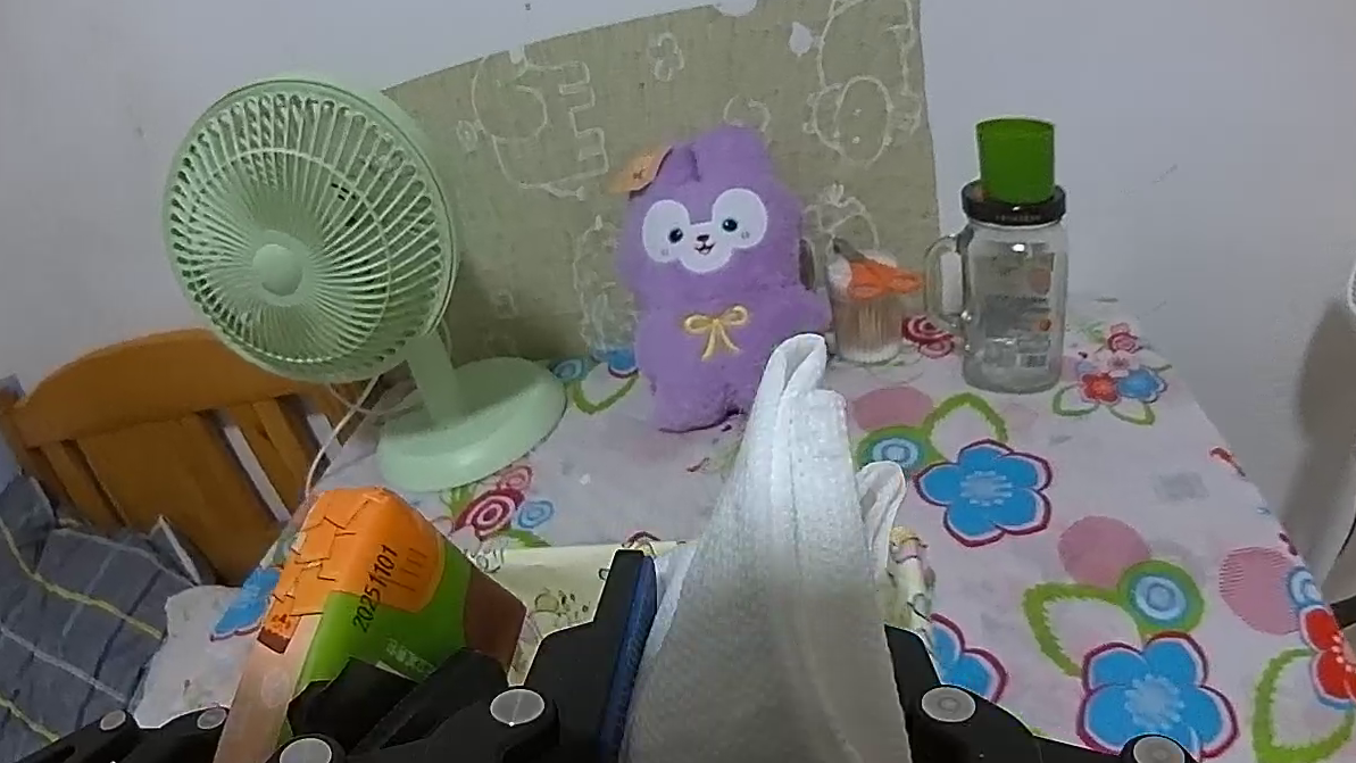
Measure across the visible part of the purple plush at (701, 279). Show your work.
Physical span ≈ 12.0 cm
Endpoints: (636, 298), (798, 253)
Apparent span = √((798 - 636)² + (298 - 253)²) = 168 px
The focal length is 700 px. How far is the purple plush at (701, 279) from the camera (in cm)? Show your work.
Depth = focal length × physical span / apparent span = 700 × 12.0 / 168 = 50.0 cm
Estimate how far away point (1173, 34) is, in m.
0.44
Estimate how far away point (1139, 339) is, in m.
0.49
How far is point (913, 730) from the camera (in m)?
0.08
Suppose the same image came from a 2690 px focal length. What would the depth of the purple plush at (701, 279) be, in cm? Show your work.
Depth = focal length × physical span / apparent span = 2690 × 12.0 / 168 = 192.1 cm
